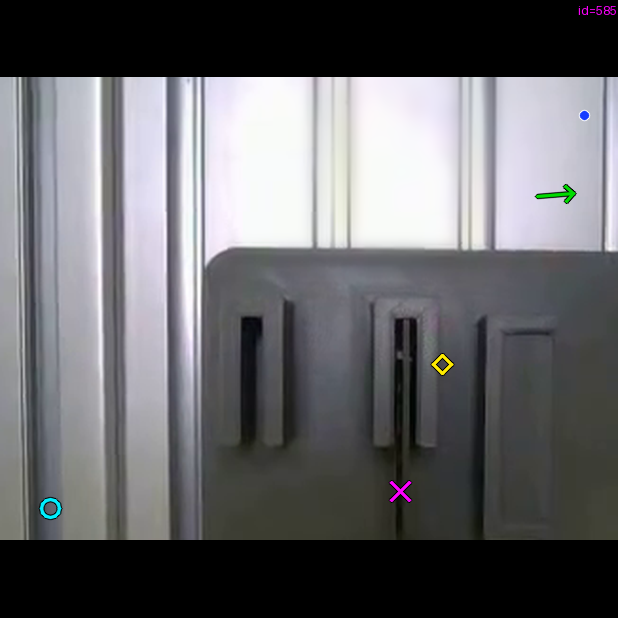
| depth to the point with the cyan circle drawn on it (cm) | 20.7 |
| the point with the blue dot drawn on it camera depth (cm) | 20.7 |
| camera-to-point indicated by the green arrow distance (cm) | 20.5 |
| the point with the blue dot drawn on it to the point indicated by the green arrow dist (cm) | 2.2 |
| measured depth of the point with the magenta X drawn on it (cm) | 18.9 |
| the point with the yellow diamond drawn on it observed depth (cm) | 19.4 |
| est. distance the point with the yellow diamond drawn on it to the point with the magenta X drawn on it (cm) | 3.5 |
